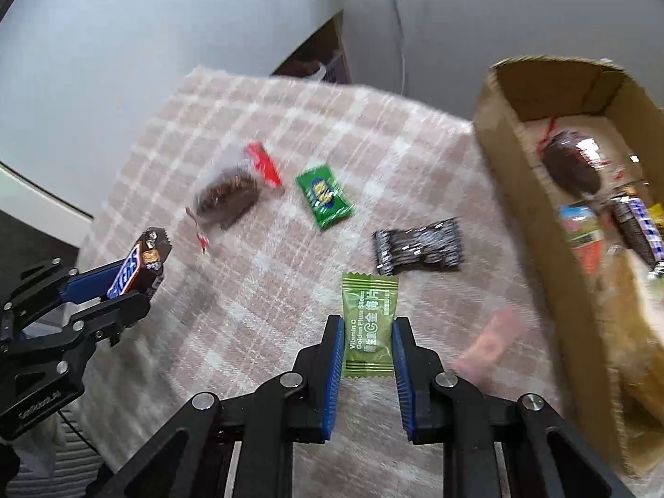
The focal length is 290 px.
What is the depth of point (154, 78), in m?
0.235
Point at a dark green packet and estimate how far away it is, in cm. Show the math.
Position in the image: (325, 198)
Edge pixels: (308, 203), (341, 187)
Apparent size = √((341 − 308)² + (203 − 187)²) = 37 px
Physical size ≈ 2.4 cm
Distance from the camera = focal length × physical size / apparent size = 290 × 2.4 / 37 = 18.8 cm
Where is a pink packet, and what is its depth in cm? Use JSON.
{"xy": [489, 345], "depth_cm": 14.5}
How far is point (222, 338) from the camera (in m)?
0.169
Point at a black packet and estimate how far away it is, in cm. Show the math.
Position in the image: (419, 247)
Edge pixels: (375, 255), (461, 243)
Apparent size = √((461 − 375)² + (255 − 243)²) = 87 px
Physical size ≈ 5.1 cm
Distance from the camera = focal length × physical size / apparent size = 290 × 5.1 / 87 = 17.0 cm
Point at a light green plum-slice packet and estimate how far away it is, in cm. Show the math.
Position in the image: (368, 326)
Edge pixels: (370, 274), (370, 376)
Apparent size = 376 − 274 = 102 px
Physical size ≈ 4.4 cm
Distance from the camera = focal length × physical size / apparent size = 290 × 4.4 / 102 = 12.5 cm
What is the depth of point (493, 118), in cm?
14.2
